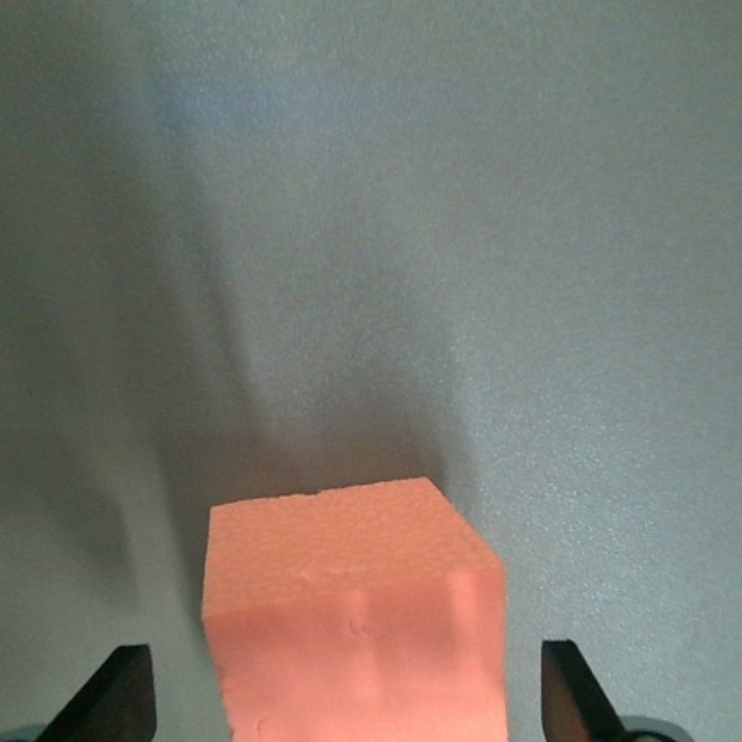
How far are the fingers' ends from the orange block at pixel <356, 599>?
Around 4.5 cm to the orange block at pixel <356, 599>.
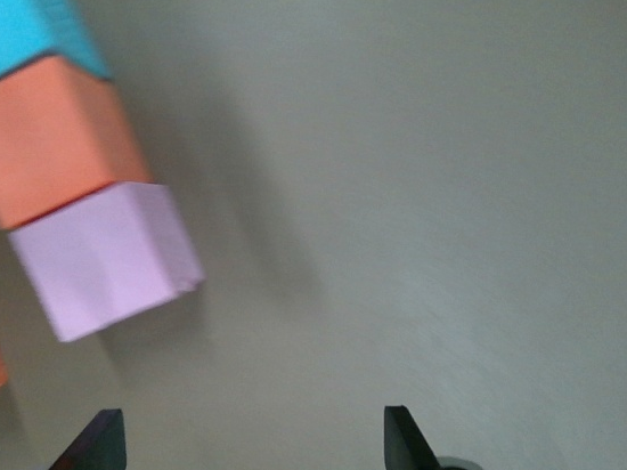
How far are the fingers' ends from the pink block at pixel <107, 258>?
Around 10.3 cm to the pink block at pixel <107, 258>.
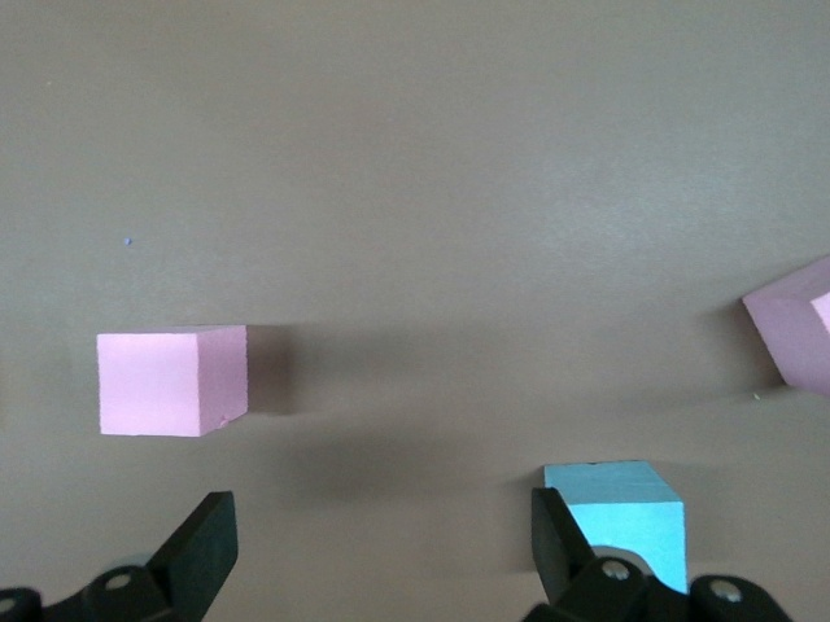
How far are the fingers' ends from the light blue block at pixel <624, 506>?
Around 15.6 cm to the light blue block at pixel <624, 506>.
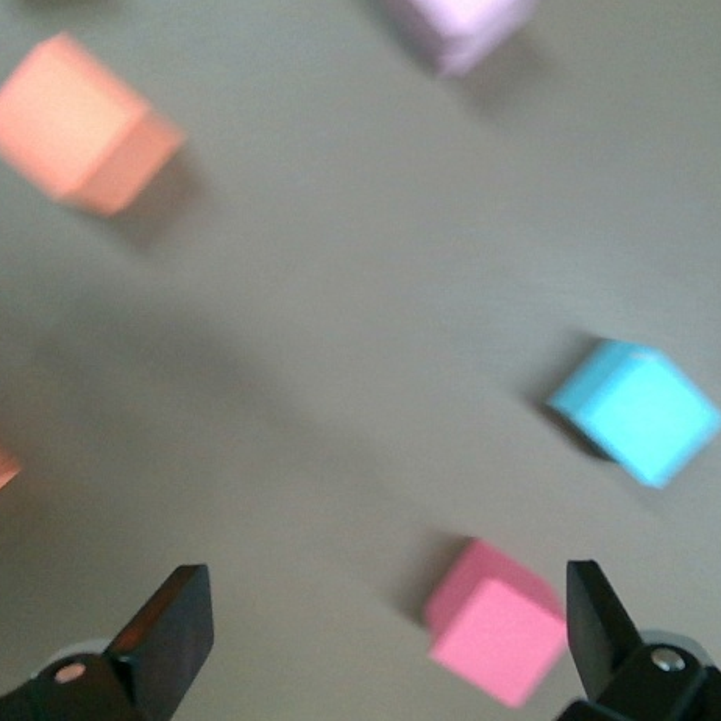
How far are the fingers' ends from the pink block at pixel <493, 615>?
Around 20.9 cm to the pink block at pixel <493, 615>.
